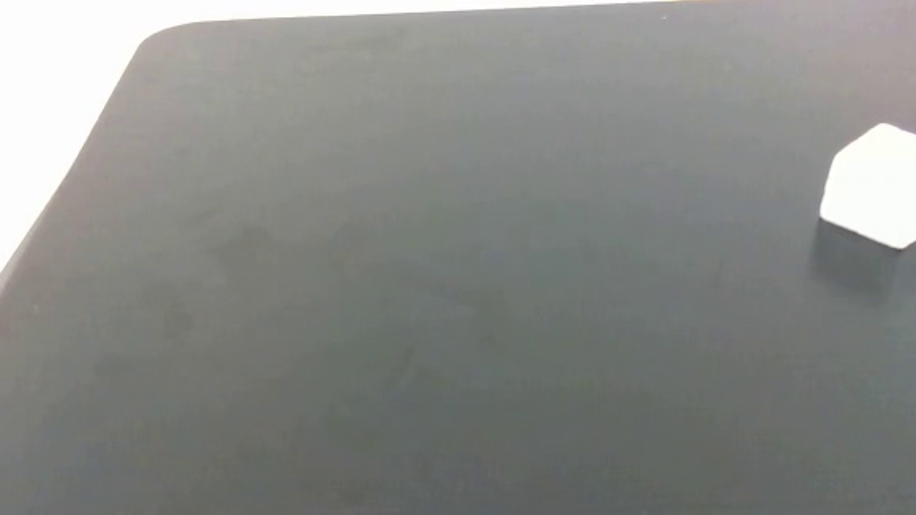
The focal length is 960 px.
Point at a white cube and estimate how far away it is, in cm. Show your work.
Location: (893, 180)
Endpoints: (872, 239), (909, 133)
Size in the image = sqrt((909 - 872)^2 + (239 - 133)^2) = 112 px
Actual size ≈ 4.3 cm
Distance from the camera = focal length * actual size / size in the image = 960 * 4.3 / 112 = 36.9 cm
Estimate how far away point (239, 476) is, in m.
0.273
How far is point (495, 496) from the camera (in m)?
0.266
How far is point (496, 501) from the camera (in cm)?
26.5
